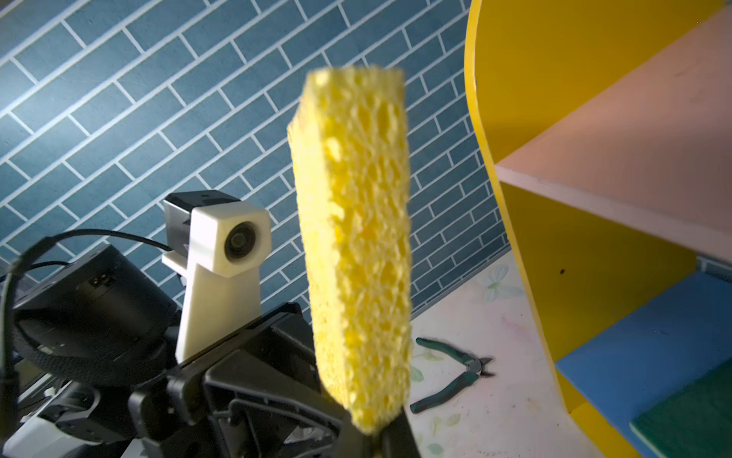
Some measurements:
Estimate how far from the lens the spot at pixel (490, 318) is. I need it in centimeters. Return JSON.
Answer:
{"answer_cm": 56.7}
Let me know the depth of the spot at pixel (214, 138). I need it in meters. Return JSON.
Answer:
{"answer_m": 0.467}
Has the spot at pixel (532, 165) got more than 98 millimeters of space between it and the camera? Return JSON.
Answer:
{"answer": true}
